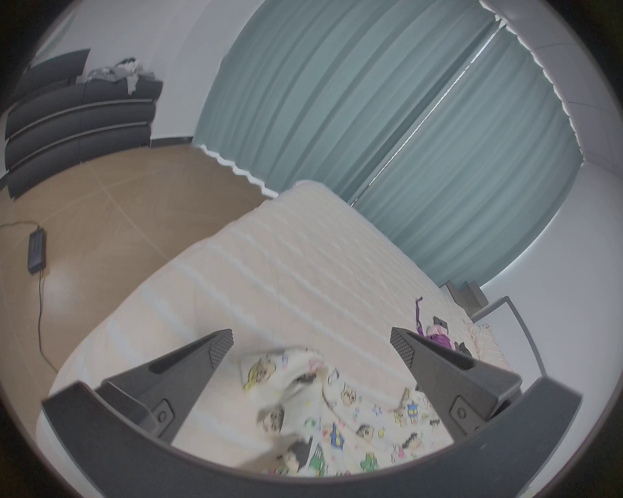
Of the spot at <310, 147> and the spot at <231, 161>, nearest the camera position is the spot at <310, 147>.
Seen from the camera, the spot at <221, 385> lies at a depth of 16 cm.
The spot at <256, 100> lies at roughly 103 cm from the camera.
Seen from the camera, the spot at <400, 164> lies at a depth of 104 cm.
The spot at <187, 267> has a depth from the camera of 25 cm.
